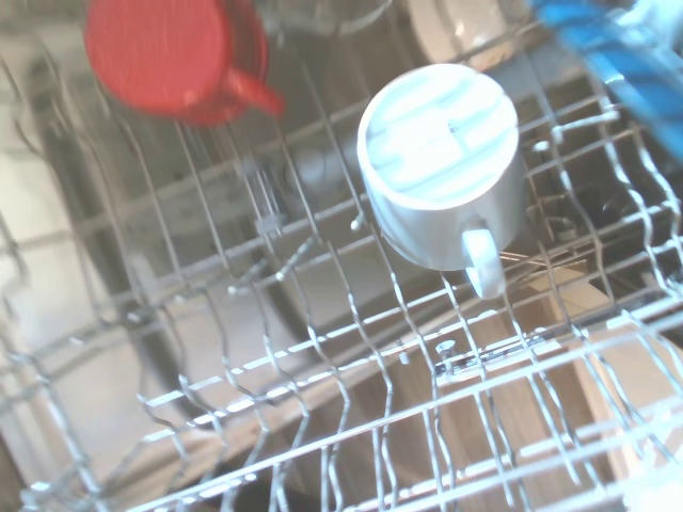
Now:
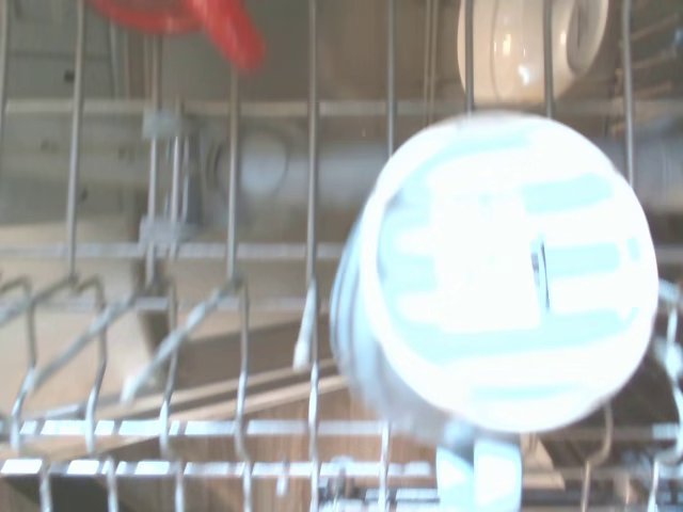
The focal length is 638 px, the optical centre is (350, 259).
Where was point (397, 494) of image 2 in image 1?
[489, 351]
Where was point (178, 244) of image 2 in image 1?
[280, 228]
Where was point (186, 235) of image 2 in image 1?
[282, 221]
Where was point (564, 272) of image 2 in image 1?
[466, 130]
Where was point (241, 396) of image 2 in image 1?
[354, 310]
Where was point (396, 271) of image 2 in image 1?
[382, 164]
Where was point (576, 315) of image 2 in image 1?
[479, 147]
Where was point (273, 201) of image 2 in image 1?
[325, 183]
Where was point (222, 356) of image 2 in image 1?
[347, 336]
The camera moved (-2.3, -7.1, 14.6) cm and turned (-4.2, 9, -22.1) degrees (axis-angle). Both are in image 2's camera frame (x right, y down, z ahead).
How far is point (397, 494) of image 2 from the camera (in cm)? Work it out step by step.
Match in image 1: (489, 351)
Lens distortion: small
Without the rotation = (489, 351) rotated by (4.2, -9, 22.1) degrees = (354, 329)
Parallax in y = 329 - 494 = -165 px
Pixels from centre = 329 - 259 = 70 px
Depth = (focal length * move down - pixels from centre * move ahead) / parallax = (638 * (-7.1) - 70 * 14.6) / (-165) = (-4529.8 - 1022) / (-165) = -5551.8 / (-165) = 33.6 cm
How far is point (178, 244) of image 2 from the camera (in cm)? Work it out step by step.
Match in image 1: (280, 228)
Lens distortion: small
Without the rotation = (280, 228) rotated by (4.2, -9, 22.1) degrees = (204, 136)
Parallax in y = 136 - 244 = -108 px
Pixels from centre = 136 - 259 = -123 px
Depth = (focal length * move down - pixels from centre * move ahead) / parallax = (638 * (-7.1) - (-123) * 14.6) / (-108) = (-4529.8 - (-1795.8)) / (-108) = -2734 / (-108) = 25.3 cm
